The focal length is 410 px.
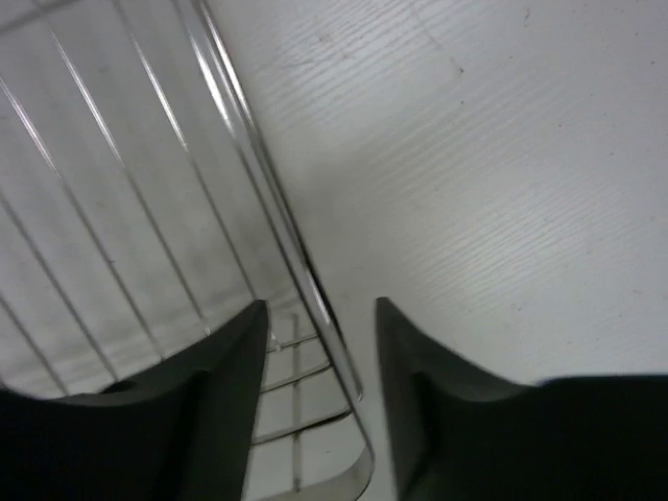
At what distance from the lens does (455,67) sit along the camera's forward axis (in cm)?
19.8

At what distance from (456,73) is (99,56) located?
6.78 inches

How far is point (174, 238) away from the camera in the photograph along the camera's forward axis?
0.729 ft

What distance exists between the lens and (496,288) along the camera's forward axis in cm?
23.1

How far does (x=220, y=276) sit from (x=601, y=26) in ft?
0.744

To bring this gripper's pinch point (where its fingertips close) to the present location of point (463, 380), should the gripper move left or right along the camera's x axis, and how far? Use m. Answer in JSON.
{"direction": "right", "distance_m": 0.029}

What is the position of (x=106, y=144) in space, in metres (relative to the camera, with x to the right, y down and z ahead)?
(-0.116, -0.055, 0.208)

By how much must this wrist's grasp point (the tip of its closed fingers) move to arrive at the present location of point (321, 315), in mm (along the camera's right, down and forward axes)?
(-3, 16, 87)

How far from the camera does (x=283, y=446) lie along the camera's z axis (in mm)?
263

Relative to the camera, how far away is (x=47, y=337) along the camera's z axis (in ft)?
0.789

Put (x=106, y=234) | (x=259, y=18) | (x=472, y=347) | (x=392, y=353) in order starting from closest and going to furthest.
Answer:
1. (x=392, y=353)
2. (x=259, y=18)
3. (x=106, y=234)
4. (x=472, y=347)

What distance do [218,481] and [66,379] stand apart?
215 millimetres

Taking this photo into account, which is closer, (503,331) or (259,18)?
(259,18)

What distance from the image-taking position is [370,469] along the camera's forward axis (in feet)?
0.882

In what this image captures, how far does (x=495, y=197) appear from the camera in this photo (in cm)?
21.6

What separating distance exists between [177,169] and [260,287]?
0.249 ft

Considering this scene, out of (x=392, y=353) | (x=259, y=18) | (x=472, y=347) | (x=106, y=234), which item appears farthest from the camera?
(x=472, y=347)

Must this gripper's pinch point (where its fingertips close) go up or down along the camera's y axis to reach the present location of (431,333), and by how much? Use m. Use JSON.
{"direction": "down", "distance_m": 0.027}

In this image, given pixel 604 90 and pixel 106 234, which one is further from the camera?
pixel 106 234

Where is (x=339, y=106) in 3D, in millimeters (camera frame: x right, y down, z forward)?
(2, -72, 203)

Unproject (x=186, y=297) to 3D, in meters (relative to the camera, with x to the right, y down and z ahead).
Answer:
(-0.085, 0.025, 0.232)

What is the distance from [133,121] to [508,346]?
0.239 meters

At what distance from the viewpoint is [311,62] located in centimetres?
19.7

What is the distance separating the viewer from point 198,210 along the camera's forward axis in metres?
0.218

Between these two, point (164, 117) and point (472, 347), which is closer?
point (164, 117)

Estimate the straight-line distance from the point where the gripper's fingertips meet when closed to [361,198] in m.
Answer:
0.084

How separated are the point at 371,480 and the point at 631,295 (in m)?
0.197
